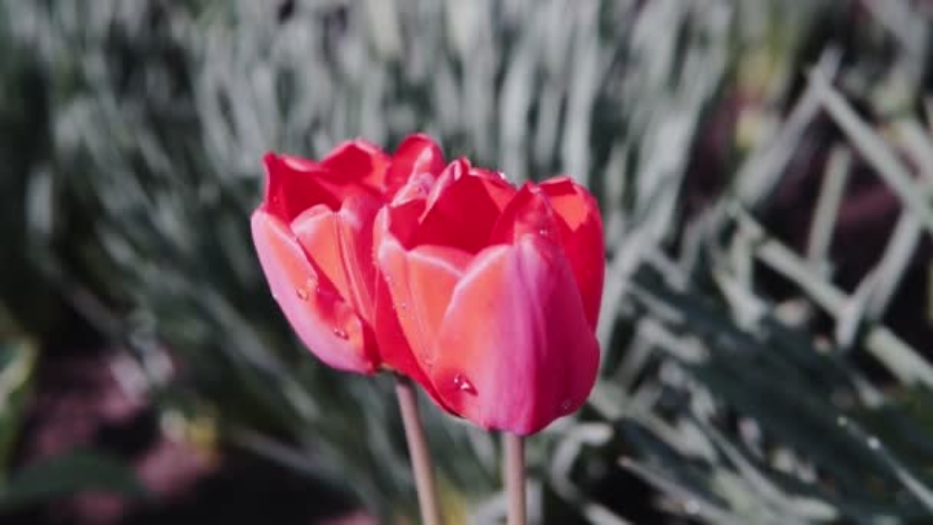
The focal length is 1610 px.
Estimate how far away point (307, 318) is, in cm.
44.2
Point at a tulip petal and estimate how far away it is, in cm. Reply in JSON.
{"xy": [516, 340], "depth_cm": 41.2}
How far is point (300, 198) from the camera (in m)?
0.465
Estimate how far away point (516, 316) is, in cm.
41.0
